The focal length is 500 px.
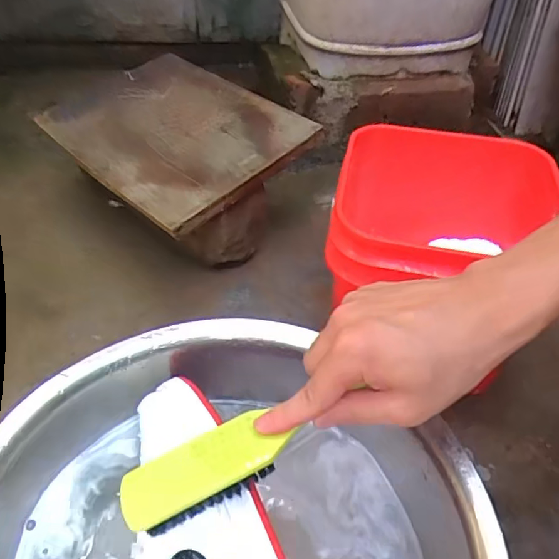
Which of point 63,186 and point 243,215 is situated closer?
point 243,215

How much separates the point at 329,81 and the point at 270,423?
0.631m

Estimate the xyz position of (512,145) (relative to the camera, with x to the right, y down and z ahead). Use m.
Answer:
(0.243, -0.139, 0.519)

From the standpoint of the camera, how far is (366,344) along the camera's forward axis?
10.66 inches

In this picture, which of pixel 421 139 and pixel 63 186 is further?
pixel 63 186

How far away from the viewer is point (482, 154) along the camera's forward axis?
1.767 feet

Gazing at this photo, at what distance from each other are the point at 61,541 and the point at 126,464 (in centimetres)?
6.6

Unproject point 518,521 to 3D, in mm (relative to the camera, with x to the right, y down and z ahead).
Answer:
(203, 206, 425)

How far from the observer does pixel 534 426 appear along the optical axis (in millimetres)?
488

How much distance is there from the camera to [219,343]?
16.04 inches

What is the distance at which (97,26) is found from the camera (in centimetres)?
99.5

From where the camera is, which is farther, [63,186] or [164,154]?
[63,186]

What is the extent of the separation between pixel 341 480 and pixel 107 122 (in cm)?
47.7

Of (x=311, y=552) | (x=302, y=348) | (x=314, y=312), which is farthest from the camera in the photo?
(x=314, y=312)

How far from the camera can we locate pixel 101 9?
3.103ft

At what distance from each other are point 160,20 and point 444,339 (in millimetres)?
929

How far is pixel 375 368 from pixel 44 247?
549mm

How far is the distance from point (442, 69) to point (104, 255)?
630 millimetres

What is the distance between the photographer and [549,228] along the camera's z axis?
0.294 m

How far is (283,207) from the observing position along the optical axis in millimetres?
723

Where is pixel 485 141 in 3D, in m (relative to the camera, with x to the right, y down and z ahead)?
(0.216, -0.145, 0.523)

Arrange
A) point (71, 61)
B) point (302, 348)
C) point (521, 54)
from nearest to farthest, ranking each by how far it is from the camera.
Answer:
1. point (302, 348)
2. point (521, 54)
3. point (71, 61)

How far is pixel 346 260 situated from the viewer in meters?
0.420
